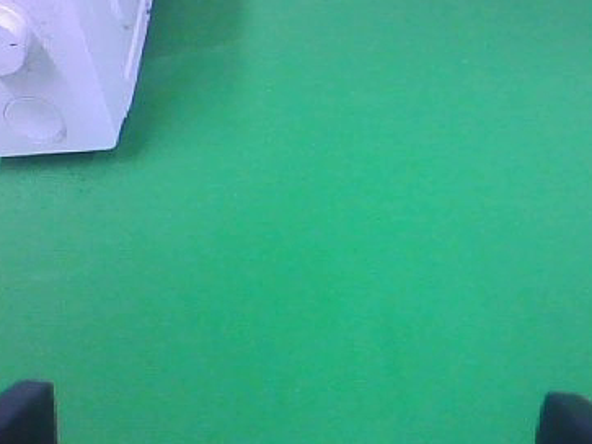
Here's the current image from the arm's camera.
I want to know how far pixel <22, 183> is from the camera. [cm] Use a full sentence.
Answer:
In this image, the depth of pixel <22, 183> is roughly 53.7 cm.
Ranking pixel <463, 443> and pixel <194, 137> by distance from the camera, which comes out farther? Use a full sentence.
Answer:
From the camera's viewpoint, the farther of pixel <463, 443> and pixel <194, 137> is pixel <194, 137>.
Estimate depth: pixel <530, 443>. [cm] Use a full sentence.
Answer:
Pixel <530, 443> appears at a camera distance of 38.2 cm.
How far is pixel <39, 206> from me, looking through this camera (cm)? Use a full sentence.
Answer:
The range from the camera to pixel <39, 206> is 52.1 cm.
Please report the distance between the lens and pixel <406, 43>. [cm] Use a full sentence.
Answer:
The distance from the camera to pixel <406, 43> comes out to 61.1 cm.
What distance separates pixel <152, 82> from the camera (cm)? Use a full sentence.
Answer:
In camera coordinates, pixel <152, 82> has a depth of 60.2 cm.
